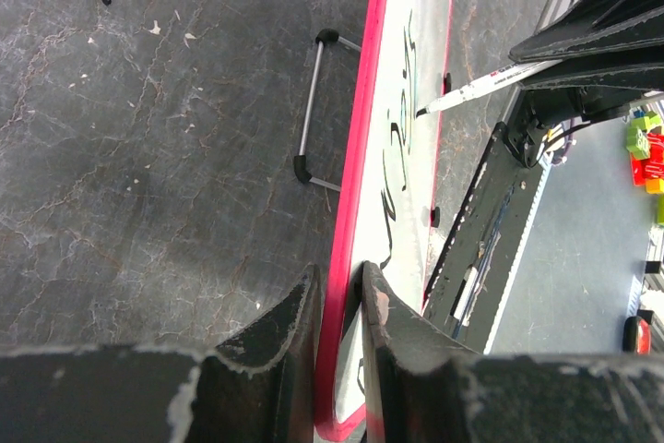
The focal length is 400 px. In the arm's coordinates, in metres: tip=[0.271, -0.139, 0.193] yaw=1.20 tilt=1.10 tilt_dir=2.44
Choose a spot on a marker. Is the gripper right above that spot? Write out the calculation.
Marker: pixel (513, 73)
Spot straight below the gripper: (210, 273)
Offset right in the picture: about 0.112 m
Offset up in the picture: about 0.108 m
Picture right, in the arm's axes = (cos(yaw), sin(yaw)) = (cos(1.20), sin(1.20)) = (0.362, 0.932)
Picture up, in the arm's axes = (-sin(yaw), cos(yaw)) = (-0.932, 0.362)
Move = offset right * picture right + offset up * picture up = 0.112 * (0.362, 0.932) + 0.108 * (-0.932, 0.362) = (-0.060, 0.143) m
New position = tip + move = (0.271, -0.139) + (-0.060, 0.143) = (0.211, 0.004) m
Distance to move = sqrt((-0.060)^2 + 0.143^2) = 0.155 m
Lined up (within 0.02 m)? 0.155 >= 0.02, so no
